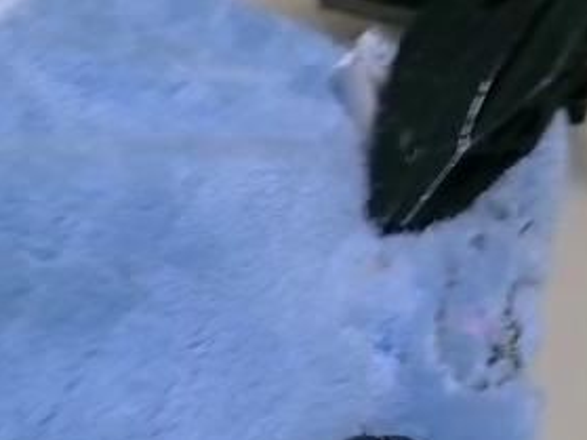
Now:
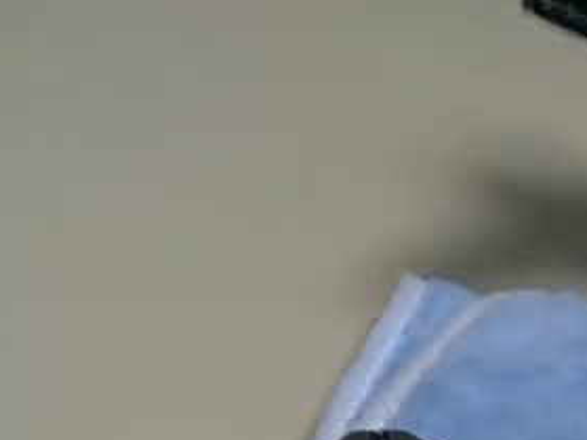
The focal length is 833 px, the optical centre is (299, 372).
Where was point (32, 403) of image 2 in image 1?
out of view
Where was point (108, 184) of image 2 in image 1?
out of view
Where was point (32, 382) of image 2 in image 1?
out of view
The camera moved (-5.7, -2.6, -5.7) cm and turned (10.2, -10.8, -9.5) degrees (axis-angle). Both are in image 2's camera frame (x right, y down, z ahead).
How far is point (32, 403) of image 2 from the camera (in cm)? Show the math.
In image 1: out of view, so can't triangulate
Estimated depth ≈ 23.2 cm
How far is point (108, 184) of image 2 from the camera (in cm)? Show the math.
In image 1: out of view, so can't triangulate
Estimated depth ≈ 32.1 cm
